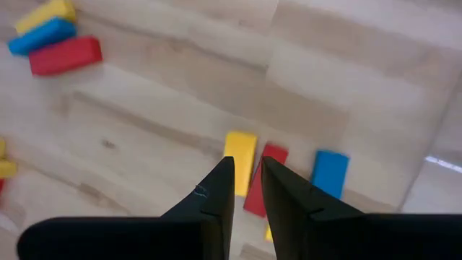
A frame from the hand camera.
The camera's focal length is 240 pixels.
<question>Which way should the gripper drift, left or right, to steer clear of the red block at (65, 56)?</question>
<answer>right</answer>
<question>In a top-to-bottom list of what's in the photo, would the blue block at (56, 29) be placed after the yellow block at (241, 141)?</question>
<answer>no</answer>
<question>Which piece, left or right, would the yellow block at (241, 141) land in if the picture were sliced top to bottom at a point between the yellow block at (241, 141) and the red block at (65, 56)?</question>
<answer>right</answer>
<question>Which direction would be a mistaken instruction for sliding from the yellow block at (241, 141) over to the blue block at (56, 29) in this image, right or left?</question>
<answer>right</answer>
